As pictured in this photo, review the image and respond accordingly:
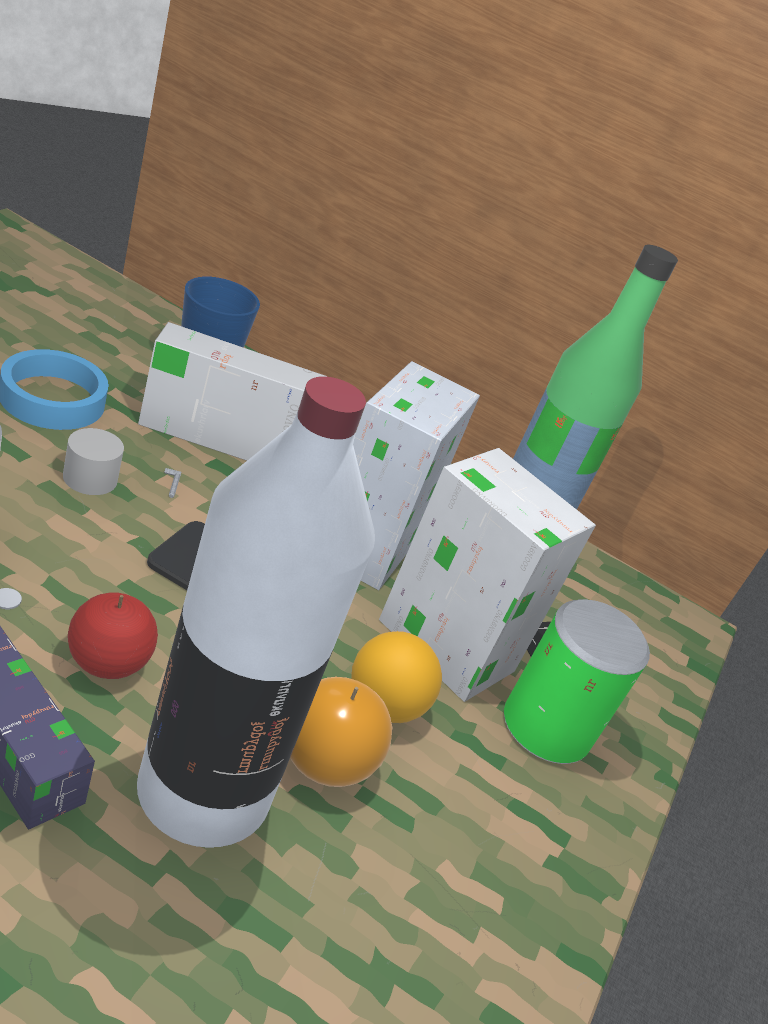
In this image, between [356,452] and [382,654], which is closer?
[382,654]

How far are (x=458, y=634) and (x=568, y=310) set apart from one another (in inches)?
22.29

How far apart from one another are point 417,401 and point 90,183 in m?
3.120

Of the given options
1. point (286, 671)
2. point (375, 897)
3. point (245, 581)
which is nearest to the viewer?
point (245, 581)

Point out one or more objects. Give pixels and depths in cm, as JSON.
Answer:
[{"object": "box", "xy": [485, 568], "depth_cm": 75.6}]

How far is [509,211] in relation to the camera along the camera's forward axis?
47.38 inches

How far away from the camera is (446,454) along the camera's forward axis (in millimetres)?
852

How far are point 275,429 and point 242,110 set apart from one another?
573 mm

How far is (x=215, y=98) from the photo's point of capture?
1.319 metres

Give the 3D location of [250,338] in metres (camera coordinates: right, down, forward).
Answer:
(-0.188, -0.245, 1.454)

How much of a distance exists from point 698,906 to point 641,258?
1.486 m

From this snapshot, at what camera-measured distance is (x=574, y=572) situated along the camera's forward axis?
0.991 metres

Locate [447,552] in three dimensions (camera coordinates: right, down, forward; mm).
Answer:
(48, 31, 778)

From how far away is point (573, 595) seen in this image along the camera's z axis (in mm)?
961

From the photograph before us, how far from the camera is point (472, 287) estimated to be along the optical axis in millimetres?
1265

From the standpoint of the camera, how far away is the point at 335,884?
2.123 ft

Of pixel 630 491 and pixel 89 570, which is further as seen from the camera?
pixel 630 491

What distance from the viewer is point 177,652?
57.5cm
